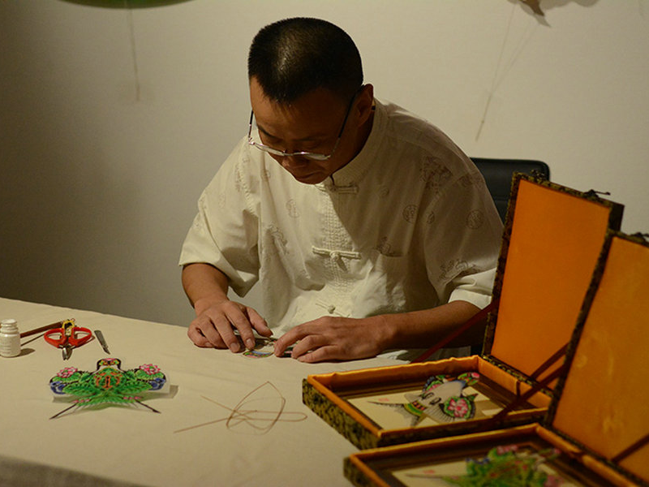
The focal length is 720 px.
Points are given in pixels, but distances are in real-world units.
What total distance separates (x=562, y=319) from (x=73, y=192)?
2.57 meters

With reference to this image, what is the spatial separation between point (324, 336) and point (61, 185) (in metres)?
2.19

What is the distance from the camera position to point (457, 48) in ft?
8.11

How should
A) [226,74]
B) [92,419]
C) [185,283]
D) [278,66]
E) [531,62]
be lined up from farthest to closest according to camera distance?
[226,74] → [531,62] → [185,283] → [278,66] → [92,419]

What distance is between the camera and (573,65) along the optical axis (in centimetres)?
235

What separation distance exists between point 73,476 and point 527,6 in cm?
202

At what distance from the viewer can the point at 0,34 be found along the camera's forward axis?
10.1 ft

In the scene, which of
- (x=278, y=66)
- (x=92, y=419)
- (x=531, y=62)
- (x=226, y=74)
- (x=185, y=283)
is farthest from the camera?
(x=226, y=74)

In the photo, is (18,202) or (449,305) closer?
(449,305)

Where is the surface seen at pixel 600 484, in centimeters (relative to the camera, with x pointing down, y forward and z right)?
(30, 89, 34)

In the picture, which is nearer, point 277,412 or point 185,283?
point 277,412

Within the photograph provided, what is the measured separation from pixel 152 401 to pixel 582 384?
2.18ft

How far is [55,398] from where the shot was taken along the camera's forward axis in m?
1.17

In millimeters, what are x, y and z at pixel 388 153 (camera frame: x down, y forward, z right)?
(-213, 1714, 151)

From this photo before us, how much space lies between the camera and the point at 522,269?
3.84ft

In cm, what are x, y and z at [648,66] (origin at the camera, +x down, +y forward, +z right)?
(-56, 226, 102)

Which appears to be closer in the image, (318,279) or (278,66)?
(278,66)

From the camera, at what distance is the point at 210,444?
104 cm

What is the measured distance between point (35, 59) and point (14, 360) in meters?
2.11

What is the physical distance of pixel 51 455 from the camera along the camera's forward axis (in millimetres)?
1008

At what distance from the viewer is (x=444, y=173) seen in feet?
5.57

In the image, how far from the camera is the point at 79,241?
3.24 metres

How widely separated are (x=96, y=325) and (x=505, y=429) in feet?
2.99
